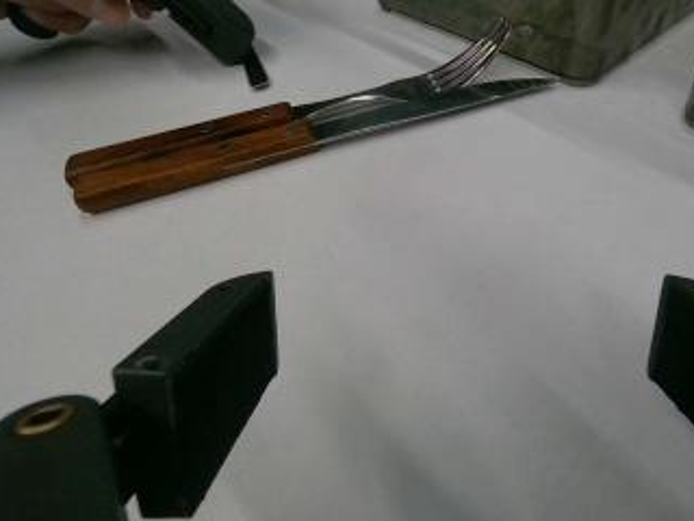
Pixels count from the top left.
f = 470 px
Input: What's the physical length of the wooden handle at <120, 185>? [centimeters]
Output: about 9.7 centimeters
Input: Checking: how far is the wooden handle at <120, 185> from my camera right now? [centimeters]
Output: about 18.5 centimeters
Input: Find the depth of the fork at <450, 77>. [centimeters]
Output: about 21.6 centimeters
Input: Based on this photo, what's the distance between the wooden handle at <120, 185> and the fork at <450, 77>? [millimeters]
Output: about 147 millimeters
